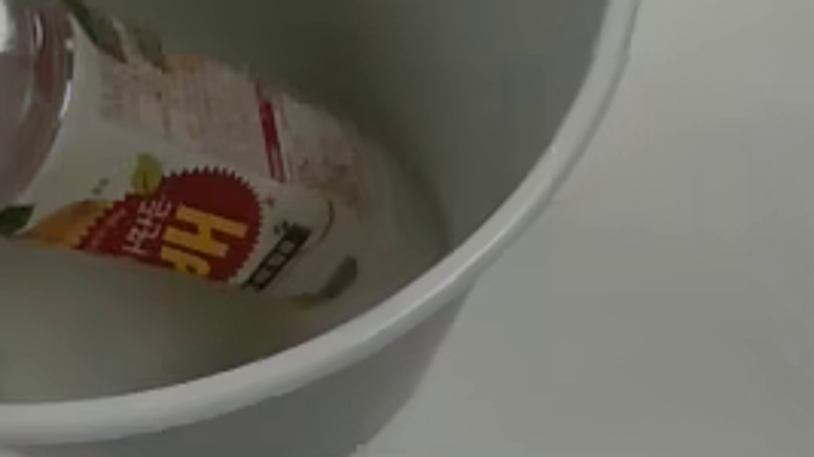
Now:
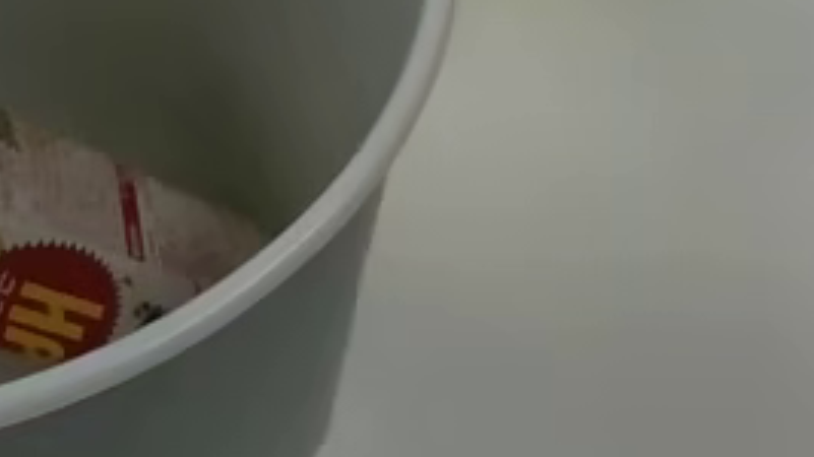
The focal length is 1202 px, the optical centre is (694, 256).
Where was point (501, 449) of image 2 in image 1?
[604, 357]
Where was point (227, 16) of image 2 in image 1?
out of view
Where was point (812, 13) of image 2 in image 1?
out of view
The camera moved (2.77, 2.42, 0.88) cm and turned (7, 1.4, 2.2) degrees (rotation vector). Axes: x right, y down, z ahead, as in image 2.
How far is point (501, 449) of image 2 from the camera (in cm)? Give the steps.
In image 1: (604, 357)
Lens distortion: small
Corrected for the turn = (604, 357) rotated by (-7, -1.4, -2.2) degrees = (579, 512)
Parallax in x = 579 − 501 = 78 px
Pixels from centre = 579 − 694 = -115 px
Depth = (focal length × move right − pixels from centre × move ahead) ÷ parallax = (1202 × 2.77 − (-115) × 0.88) ÷ 78 = (3329.54 − (-101.2)) ÷ 78 = 3430.74 ÷ 78 = 44.0 cm
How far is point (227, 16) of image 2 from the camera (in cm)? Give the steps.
In image 1: out of view, so can't triangulate
Estimated depth ≈ 36.3 cm
